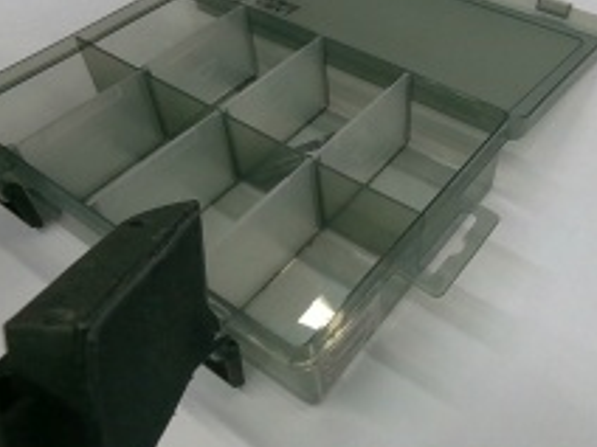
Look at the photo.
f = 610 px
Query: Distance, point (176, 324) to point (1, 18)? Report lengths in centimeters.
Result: Measured point to point, point (176, 324) and point (1, 18) are 37.8 centimeters apart.
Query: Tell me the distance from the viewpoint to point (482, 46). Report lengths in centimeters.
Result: Seen from the camera, point (482, 46) lies at a depth of 32.7 centimeters.
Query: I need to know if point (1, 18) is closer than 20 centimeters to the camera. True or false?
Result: false
